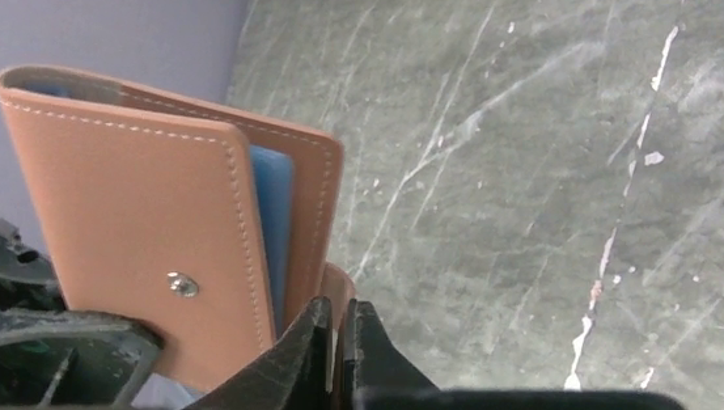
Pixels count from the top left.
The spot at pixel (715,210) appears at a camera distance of 24.5 centimeters.
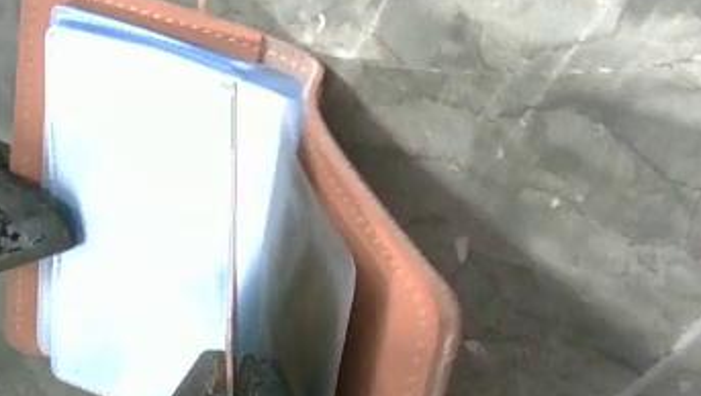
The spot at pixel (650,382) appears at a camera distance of 13.5 centimeters.
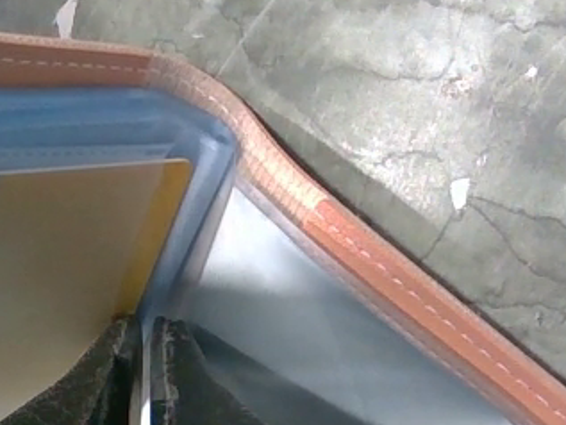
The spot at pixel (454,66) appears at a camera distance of 11.1 centimeters.
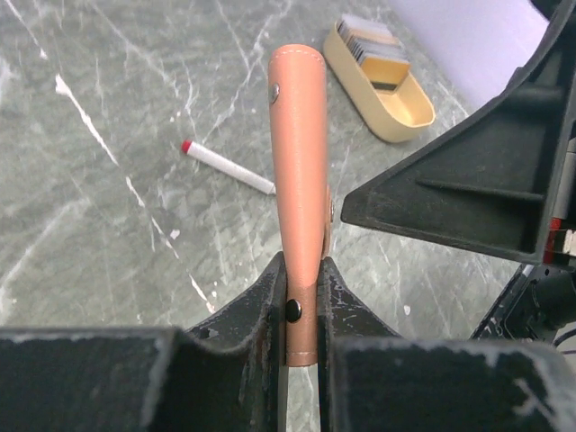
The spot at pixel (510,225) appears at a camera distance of 14.4 centimeters.
